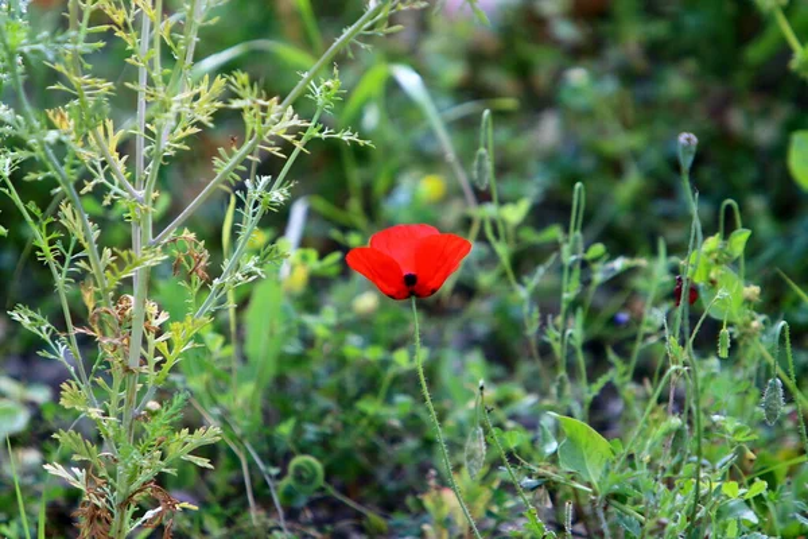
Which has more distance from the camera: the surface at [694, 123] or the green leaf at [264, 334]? The surface at [694, 123]
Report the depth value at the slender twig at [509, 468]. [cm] Around 59.3 cm
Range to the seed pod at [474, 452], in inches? Around 24.8 in
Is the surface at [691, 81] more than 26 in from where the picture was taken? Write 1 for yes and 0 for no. 1
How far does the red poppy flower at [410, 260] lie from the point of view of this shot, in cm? Around 60.9 cm
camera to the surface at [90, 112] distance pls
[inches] Around 21.2 in
